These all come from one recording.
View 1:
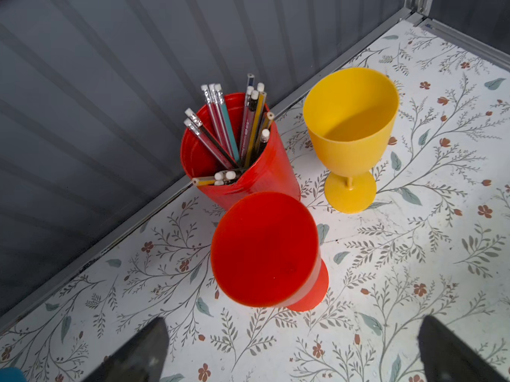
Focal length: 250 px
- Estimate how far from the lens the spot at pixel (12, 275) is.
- 0.457 metres
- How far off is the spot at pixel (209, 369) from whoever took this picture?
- 0.327 metres
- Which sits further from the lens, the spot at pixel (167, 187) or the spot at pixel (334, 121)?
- The spot at pixel (167, 187)
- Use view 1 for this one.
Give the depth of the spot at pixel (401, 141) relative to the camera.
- 0.358 metres
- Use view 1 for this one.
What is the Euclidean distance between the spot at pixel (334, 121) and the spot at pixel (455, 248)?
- 0.210 metres
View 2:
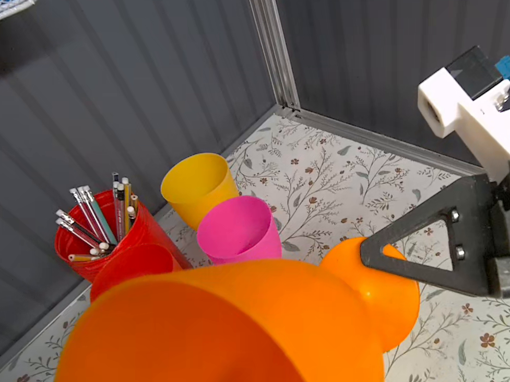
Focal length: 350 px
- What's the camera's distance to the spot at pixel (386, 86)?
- 0.666 metres
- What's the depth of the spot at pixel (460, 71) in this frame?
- 0.204 metres
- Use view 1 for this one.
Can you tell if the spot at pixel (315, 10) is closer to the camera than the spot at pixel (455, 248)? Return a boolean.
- False
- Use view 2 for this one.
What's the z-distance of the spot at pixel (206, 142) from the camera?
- 0.787 metres
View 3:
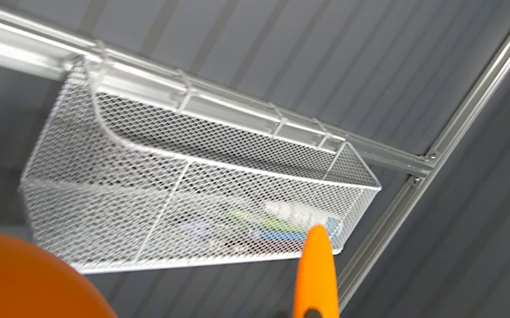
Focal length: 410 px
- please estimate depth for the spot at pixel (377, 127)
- 0.706 metres
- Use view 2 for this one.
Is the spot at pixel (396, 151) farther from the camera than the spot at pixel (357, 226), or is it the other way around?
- The spot at pixel (396, 151)
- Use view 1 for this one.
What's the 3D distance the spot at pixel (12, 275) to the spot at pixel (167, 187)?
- 0.252 metres
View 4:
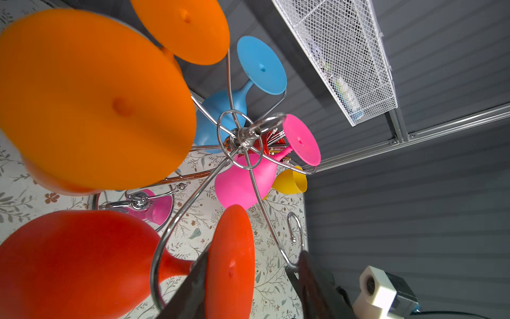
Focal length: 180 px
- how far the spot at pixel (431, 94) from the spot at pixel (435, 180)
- 0.296 metres
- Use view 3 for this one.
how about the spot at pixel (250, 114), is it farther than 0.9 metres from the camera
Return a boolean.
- False
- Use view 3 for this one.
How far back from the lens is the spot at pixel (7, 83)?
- 0.349 metres
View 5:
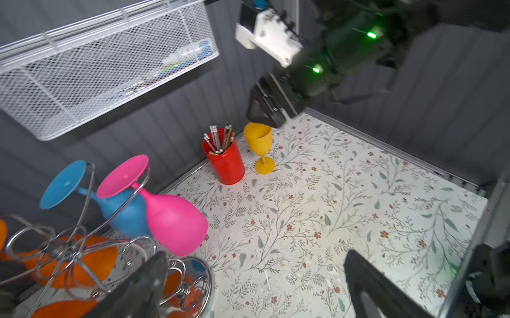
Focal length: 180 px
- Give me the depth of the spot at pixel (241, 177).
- 0.630 metres
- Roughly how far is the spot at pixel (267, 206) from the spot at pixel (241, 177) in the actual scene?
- 0.137 metres
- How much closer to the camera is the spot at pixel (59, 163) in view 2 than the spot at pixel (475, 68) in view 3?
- 0.176 metres
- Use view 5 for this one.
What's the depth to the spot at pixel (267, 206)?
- 0.557 metres
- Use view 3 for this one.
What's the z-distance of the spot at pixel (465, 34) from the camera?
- 0.684 metres
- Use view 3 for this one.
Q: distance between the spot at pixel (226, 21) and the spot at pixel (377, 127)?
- 0.388 metres
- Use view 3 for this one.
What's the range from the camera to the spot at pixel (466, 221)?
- 0.841 metres
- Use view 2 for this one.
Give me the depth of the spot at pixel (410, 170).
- 0.601 metres
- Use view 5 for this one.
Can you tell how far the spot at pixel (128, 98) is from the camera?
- 0.369 metres
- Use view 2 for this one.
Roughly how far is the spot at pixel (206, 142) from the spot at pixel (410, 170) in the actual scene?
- 0.416 metres
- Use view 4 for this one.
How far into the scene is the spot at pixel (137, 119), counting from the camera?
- 0.091 metres
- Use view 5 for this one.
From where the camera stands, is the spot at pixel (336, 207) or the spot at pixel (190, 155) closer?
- The spot at pixel (336, 207)
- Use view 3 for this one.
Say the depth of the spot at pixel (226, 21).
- 0.416 metres
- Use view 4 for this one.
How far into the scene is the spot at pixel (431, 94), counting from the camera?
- 0.556 metres
